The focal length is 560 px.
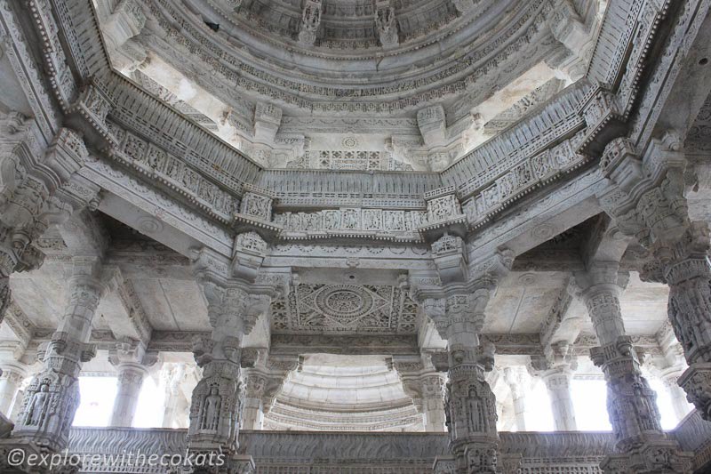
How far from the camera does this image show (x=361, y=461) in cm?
1023

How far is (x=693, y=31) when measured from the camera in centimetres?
653

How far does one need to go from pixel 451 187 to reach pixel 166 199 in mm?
5055

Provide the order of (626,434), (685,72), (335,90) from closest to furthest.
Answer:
(685,72) < (626,434) < (335,90)

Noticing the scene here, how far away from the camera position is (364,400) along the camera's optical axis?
1948 cm

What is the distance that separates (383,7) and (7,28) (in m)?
12.6

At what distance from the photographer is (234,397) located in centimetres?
835

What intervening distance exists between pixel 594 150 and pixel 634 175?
96 cm

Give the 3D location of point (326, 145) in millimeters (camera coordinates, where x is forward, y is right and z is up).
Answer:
(15234, -786, 2490)

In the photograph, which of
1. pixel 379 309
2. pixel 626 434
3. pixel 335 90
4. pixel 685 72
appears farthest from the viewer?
pixel 335 90

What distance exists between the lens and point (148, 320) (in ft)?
45.0

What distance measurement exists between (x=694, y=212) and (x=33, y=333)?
1498 centimetres

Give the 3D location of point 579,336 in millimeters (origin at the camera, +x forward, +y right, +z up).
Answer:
(13945, 5567, -2479)

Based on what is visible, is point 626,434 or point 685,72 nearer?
point 685,72

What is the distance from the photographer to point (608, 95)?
27.6 feet

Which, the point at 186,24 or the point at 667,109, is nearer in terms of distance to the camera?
the point at 667,109

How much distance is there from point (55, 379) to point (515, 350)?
10.1 m

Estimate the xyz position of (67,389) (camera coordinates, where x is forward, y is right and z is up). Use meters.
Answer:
(8.70, -4.46, -2.37)

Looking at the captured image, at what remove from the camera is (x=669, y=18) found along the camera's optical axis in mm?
6922

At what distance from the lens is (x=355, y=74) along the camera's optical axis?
16.3 m

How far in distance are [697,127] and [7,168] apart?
9.87m

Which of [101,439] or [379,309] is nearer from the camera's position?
[101,439]

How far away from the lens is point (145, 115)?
31.5ft
